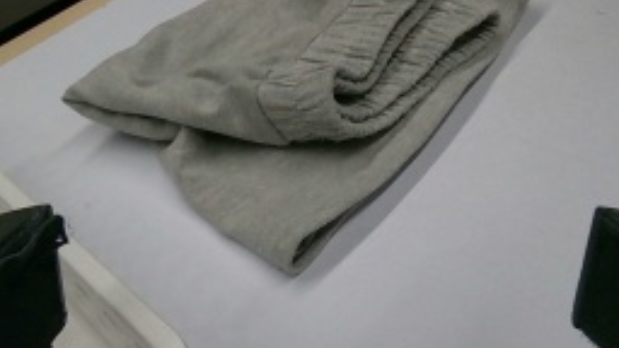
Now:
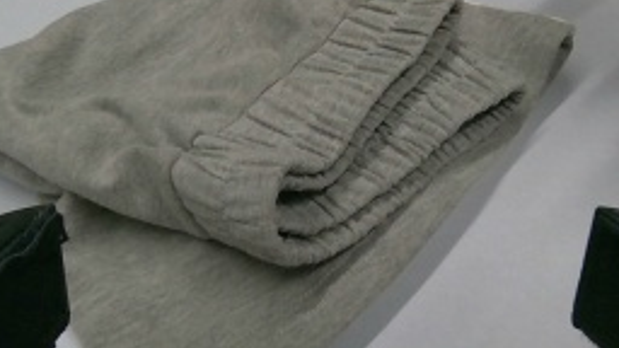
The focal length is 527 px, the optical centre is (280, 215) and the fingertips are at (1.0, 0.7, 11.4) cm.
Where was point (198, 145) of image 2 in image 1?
[271, 77]
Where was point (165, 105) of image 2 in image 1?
[240, 65]
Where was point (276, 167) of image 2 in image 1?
[329, 68]
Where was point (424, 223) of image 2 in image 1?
[440, 108]
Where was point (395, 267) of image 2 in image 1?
[424, 136]
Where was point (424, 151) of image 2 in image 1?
[430, 60]
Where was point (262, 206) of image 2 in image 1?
[324, 93]
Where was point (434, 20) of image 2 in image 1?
out of view
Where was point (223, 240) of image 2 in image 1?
[298, 136]
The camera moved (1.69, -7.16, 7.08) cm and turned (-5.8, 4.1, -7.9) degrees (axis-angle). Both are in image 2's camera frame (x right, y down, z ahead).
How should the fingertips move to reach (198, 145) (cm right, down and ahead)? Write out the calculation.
Match in image 1: (271, 77)
Lens distortion: small
With the camera's turn undone = (271, 77) rotated by (5.8, -4.1, 7.9) degrees = (256, 15)
Parallax in y = 15 - 145 = -130 px
Pixels from centre = 15 - 215 = -200 px
Depth = (focal length * move down - pixels from centre * move ahead) / parallax = (527 * (-7.16) - (-200) * 7.08) / (-130) = (-3773.32 - (-1416)) / (-130) = -2357.32 / (-130) = 18.1 cm
Right of the camera = (x - centre x) * depth / focal length = (198 - 280) * 18.1 / 527 = -2.8 cm
Down from the camera = (y - centre y) * depth / focal length = (145 - 215) * 18.1 / 527 = -2.4 cm
From the fingertips = (right, down, depth) - fingertips = (-2.8, -2.4, 18.1) - (1.0, 0.7, 11.4) = (-3.8, -3.1, 6.7) cm
If I closed now, would that point be between the fingertips? no
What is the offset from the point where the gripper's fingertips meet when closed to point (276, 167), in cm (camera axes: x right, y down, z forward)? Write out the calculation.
Match in image 1: (329, 68)
Lens distortion: small
With the camera's turn undone = (329, 68) rotated by (5.8, -4.1, 7.9) degrees = (316, 16)
Parallax in y = 16 - 167 = -151 px
Pixels from centre = 16 - 215 = -199 px
Depth = (focal length * move down - pixels from centre * move ahead) / parallax = (527 * (-7.16) - (-199) * 7.08) / (-151) = (-3773.32 - (-1408.92)) / (-151) = -2364.4 / (-151) = 15.7 cm
Right of the camera = (x - centre x) * depth / focal length = (276 - 280) * 15.7 / 527 = -0.1 cm
Down from the camera = (y - centre y) * depth / focal length = (167 - 215) * 15.7 / 527 = -1.4 cm
From the fingertips = (right, down, depth) - fingertips = (-0.1, -1.4, 15.7) - (1.0, 0.7, 11.4) = (-1.1, -2.1, 4.3) cm
If I closed now, would that point be between the fingertips? no
